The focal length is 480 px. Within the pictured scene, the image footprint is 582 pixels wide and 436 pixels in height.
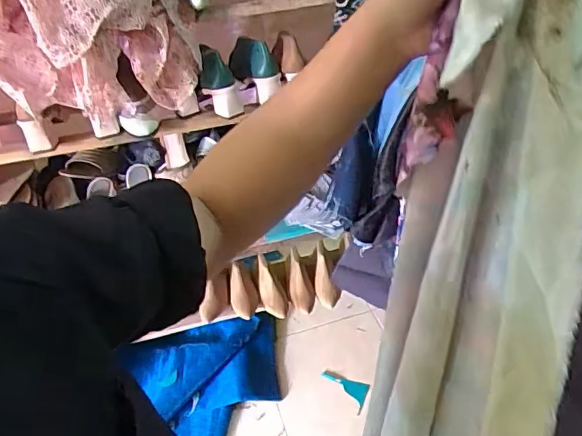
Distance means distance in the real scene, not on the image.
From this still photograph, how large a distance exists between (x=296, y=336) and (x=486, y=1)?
1454 millimetres

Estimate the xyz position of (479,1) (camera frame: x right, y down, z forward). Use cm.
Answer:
(10.4, -11.9, 26.6)

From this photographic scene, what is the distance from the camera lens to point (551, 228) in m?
0.284

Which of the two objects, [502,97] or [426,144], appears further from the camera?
[426,144]

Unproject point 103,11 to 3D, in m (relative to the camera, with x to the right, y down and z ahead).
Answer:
(-0.289, -0.318, 0.744)

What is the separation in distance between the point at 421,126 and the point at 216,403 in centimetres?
128.7

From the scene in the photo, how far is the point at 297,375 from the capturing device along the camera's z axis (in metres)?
1.542

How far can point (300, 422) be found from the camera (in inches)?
55.90

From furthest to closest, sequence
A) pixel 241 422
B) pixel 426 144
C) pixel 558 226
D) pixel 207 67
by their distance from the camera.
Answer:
pixel 241 422 > pixel 207 67 > pixel 426 144 > pixel 558 226

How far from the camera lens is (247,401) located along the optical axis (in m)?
1.429

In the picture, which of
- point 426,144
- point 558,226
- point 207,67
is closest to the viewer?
point 558,226

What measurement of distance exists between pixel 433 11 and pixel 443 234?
14.3 centimetres

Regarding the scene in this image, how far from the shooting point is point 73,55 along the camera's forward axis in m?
0.742

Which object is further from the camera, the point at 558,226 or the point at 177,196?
the point at 177,196

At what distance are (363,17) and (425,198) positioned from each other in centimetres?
14.0

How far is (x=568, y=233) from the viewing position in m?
0.281

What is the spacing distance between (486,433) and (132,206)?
0.286m

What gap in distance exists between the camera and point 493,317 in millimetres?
326

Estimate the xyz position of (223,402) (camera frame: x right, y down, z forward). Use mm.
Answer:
(-199, 541, 1418)

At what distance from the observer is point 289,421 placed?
1.436 meters

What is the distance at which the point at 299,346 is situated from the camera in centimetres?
160.3

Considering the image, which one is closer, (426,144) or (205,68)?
(426,144)

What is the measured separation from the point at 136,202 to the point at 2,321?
10.7 cm
